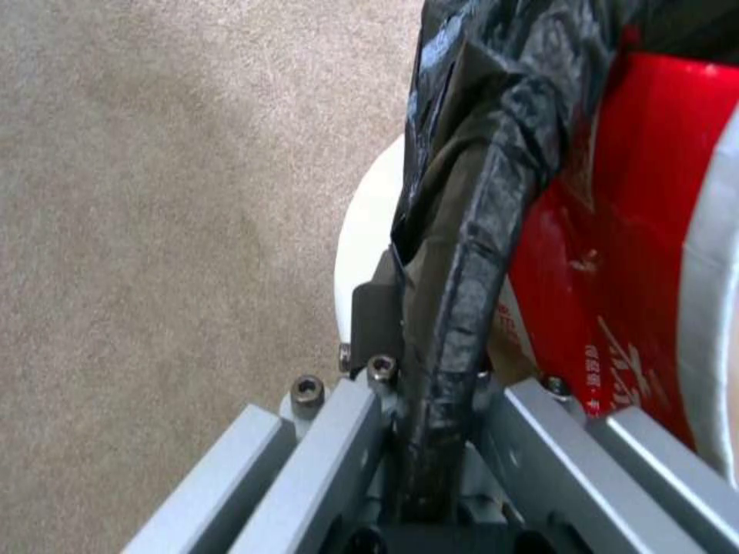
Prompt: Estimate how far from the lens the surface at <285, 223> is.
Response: 0.472m

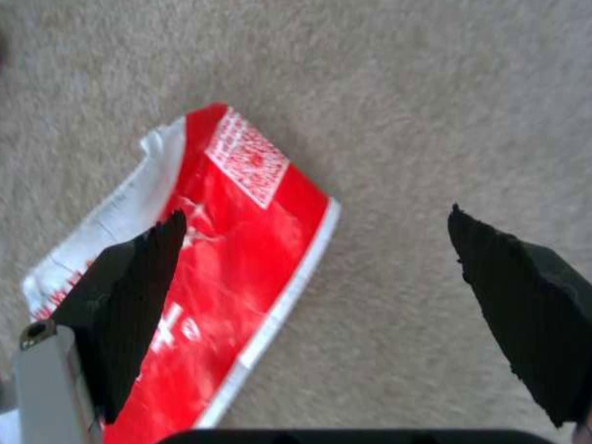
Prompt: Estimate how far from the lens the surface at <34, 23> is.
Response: 0.208m

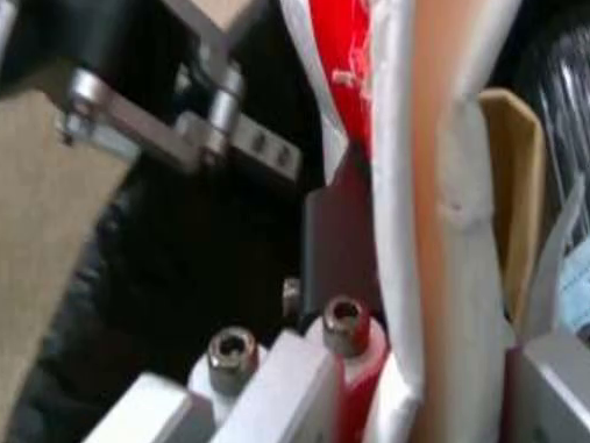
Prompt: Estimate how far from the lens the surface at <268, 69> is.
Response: 0.216m

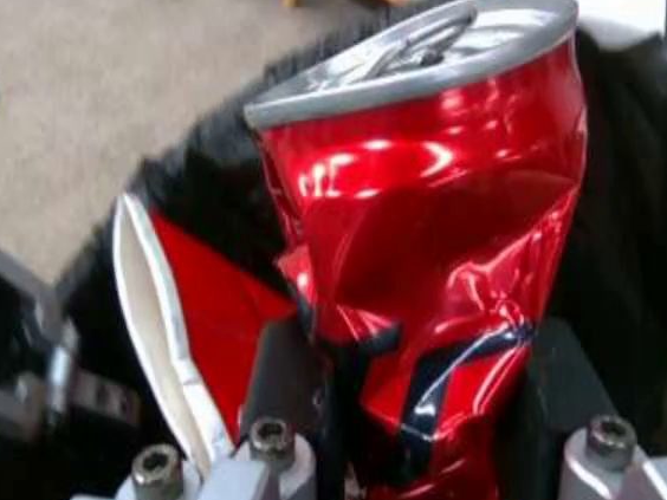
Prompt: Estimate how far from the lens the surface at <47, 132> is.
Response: 1.080m

